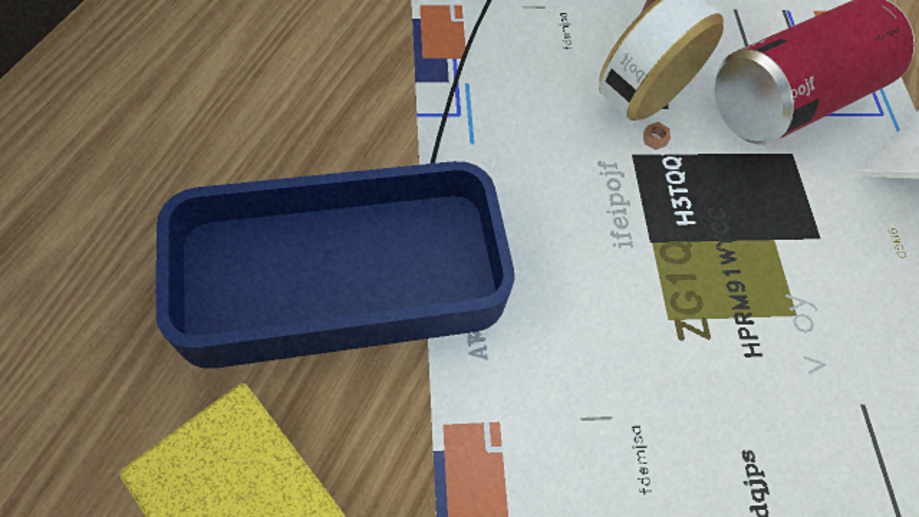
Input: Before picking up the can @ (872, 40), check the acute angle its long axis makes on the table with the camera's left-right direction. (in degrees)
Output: 30
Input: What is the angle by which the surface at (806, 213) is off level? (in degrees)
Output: 0
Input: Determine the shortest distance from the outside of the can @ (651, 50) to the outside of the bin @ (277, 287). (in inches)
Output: 4.2
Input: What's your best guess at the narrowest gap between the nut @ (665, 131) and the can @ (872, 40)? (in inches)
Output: 1.7
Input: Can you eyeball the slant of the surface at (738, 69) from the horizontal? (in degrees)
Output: 90
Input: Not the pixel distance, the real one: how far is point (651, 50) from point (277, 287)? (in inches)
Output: 10.5
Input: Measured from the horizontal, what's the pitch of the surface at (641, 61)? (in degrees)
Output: 56
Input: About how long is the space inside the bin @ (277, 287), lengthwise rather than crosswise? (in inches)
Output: 7.1
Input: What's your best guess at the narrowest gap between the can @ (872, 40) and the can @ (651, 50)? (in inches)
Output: 0.3
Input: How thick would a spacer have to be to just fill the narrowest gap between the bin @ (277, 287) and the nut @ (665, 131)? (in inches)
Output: 5.0
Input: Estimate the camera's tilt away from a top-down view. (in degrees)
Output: 26
